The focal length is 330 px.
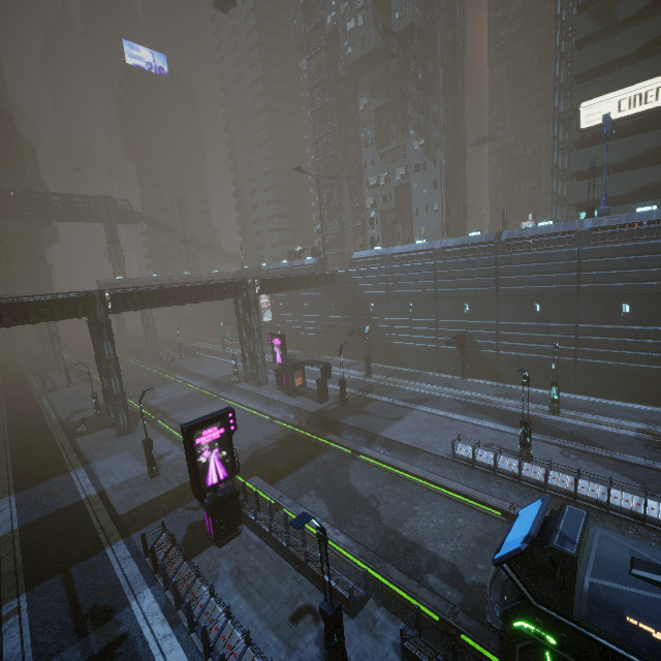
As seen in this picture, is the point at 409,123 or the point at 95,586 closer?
the point at 95,586

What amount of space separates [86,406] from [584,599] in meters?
42.8

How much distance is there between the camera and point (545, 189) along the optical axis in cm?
5819

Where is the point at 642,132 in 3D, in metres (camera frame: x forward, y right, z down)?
(30.91, 29.22, -18.50)

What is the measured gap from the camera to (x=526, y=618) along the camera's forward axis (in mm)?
8531

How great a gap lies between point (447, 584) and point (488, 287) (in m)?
24.6

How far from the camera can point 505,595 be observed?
973 centimetres

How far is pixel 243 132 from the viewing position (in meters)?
74.9

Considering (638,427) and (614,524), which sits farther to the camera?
(638,427)

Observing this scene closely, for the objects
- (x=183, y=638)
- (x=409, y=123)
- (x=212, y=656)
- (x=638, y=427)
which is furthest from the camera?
(x=409, y=123)

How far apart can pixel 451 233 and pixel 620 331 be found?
3167cm

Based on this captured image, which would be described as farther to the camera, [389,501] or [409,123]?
[409,123]

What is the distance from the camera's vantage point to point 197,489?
556 inches

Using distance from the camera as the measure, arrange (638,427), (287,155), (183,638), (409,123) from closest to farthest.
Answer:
(183,638) → (638,427) → (409,123) → (287,155)

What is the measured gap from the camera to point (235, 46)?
234 ft

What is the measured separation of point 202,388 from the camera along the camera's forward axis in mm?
39562

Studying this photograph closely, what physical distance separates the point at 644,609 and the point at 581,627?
206cm

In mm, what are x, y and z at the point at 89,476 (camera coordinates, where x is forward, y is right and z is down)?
(21844, -15939, 9659)

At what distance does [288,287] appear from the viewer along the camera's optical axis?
38.6 metres

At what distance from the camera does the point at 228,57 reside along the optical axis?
7350 centimetres

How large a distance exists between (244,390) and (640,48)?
49.4 meters

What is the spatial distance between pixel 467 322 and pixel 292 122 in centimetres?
6463

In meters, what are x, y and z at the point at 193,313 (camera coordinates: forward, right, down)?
(77.44, -32.06, -3.99)
